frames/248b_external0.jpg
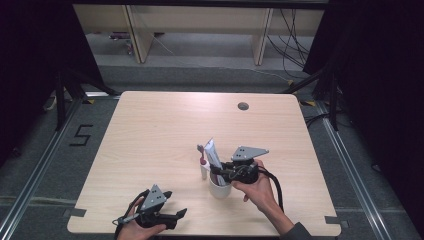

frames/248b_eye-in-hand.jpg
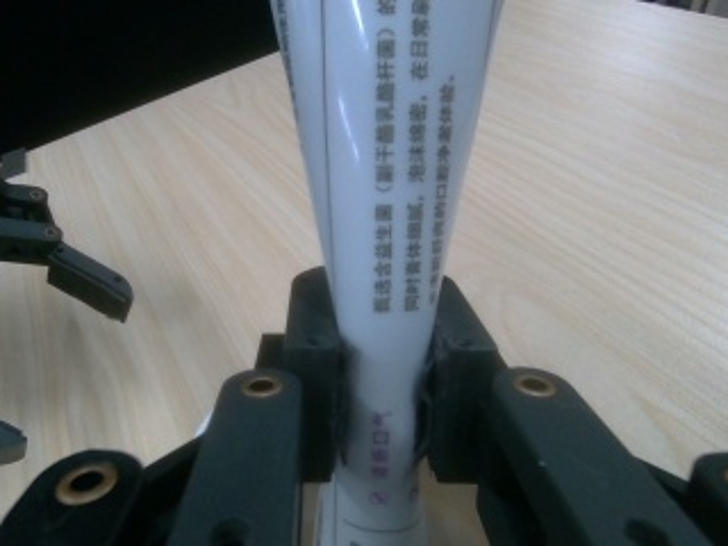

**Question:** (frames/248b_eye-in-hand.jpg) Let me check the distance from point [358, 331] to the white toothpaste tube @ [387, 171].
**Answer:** Approximately 2.6cm.

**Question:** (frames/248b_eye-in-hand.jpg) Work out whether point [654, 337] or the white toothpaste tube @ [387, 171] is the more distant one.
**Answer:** Point [654, 337].

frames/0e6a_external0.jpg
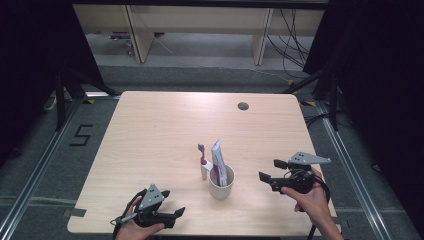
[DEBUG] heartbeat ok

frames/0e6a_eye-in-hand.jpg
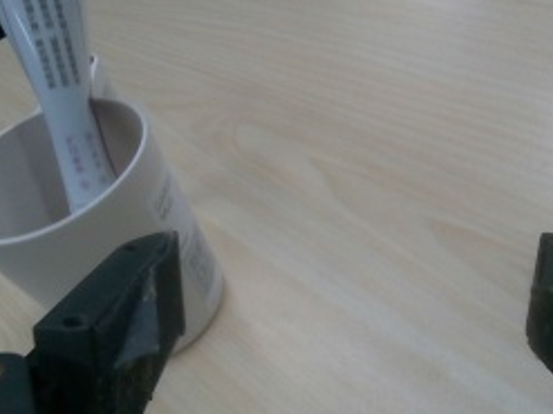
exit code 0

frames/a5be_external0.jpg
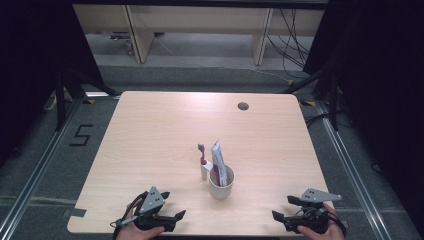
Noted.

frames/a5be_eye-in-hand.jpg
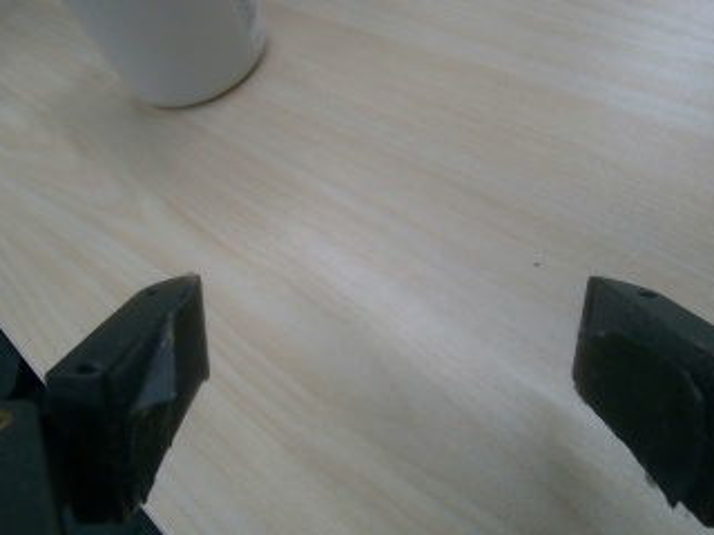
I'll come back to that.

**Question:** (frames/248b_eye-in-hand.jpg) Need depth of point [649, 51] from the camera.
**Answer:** Approximately 39.9cm.

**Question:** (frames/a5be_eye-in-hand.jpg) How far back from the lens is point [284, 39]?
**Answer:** Approximately 22.8cm.

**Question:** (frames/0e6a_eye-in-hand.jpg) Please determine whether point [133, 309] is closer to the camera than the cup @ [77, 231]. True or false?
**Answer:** True.

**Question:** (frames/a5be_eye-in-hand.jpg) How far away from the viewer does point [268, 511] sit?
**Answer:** Approximately 13.0cm.

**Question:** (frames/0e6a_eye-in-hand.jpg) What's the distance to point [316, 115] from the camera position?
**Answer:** Approximately 32.6cm.

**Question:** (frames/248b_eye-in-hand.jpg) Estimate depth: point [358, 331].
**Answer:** Approximately 7.8cm.

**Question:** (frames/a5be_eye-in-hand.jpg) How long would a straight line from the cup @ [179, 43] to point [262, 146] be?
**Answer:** Approximately 5.1cm.

